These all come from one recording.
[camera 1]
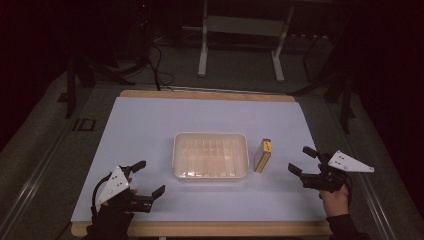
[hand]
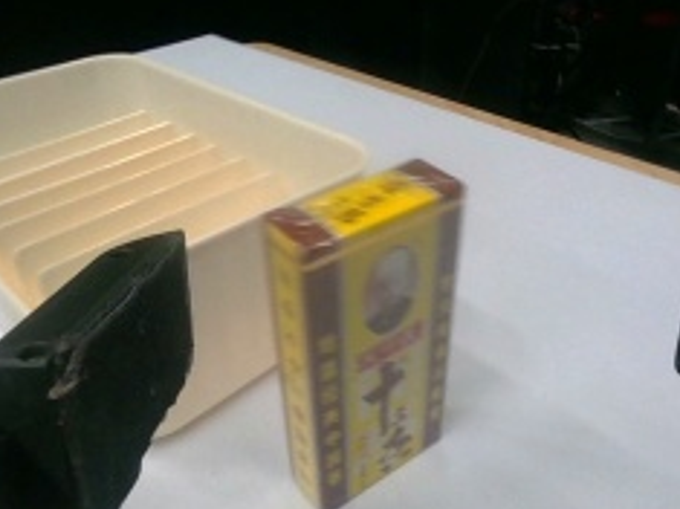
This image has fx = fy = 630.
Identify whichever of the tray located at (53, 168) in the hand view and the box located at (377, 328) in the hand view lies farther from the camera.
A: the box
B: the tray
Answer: B
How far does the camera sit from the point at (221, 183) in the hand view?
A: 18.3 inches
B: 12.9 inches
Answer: B
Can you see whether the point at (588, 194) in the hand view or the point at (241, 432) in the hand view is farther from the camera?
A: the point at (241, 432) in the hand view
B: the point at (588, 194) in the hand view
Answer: B
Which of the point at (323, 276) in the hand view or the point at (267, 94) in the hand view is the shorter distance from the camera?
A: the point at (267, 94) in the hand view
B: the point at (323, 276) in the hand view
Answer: B
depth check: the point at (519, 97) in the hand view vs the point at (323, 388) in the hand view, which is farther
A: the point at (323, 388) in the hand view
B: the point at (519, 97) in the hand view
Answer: B
